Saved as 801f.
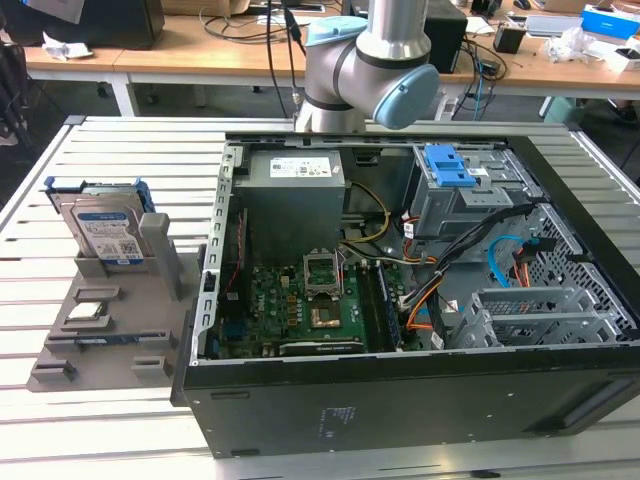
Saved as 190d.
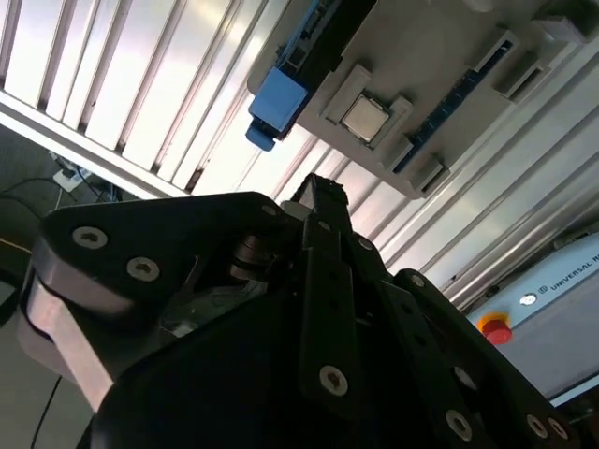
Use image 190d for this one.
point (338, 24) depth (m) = 0.176
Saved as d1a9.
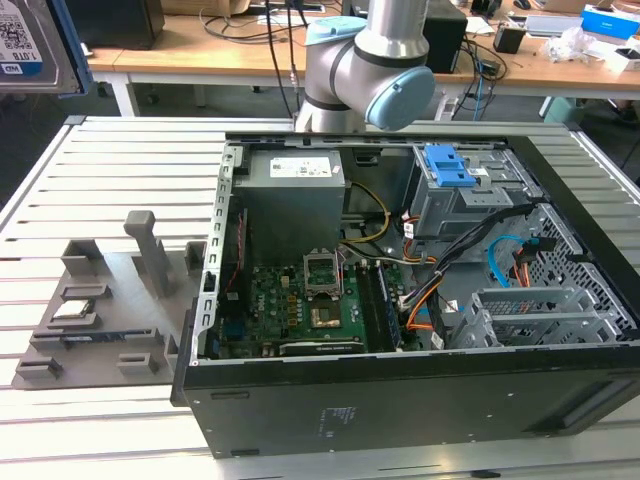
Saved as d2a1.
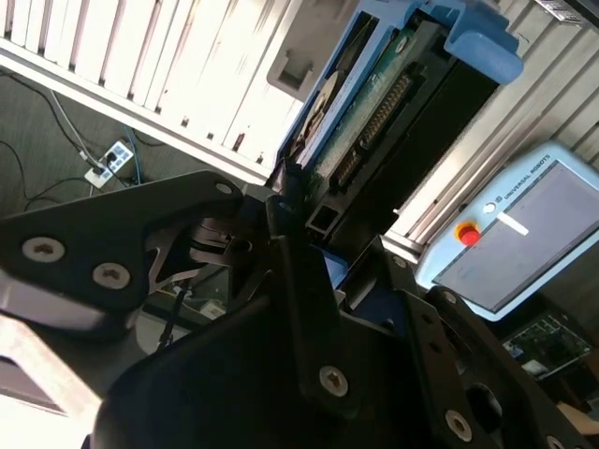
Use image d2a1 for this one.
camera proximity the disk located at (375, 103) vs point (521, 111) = disk located at (375, 103)
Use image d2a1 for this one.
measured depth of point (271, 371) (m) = 0.069
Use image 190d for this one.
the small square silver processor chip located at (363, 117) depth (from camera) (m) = 0.336
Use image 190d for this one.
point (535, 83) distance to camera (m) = 0.300
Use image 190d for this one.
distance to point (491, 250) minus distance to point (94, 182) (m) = -0.884
